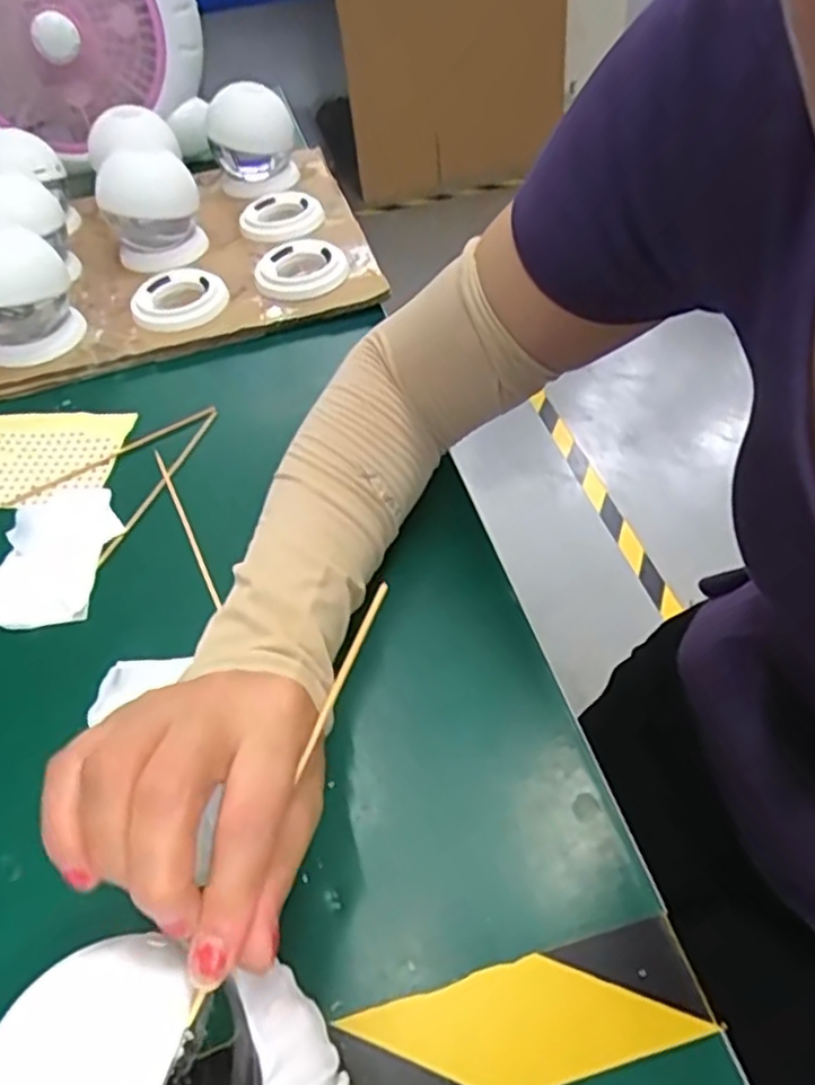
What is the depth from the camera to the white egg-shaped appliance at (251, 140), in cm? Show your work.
Edge pixels: (250, 81), (250, 199)
Real size parallel to the image plane ≈ 10.5 cm
Size in pixels = 199 - 81 = 118 px
Focal length ≈ 750 px
Depth = focal length × real size / size in pixels = 750 × 10.5 / 118 = 66.7 cm
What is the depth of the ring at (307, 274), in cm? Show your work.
Edge pixels: (255, 284), (346, 257)
Real size parallel to the image plane ≈ 7.3 cm
Size in pixels = √((346 - 255)² + (284 - 257)²) = 95 px
Depth = focal length × real size / size in pixels = 750 × 7.3 / 95 = 57.6 cm
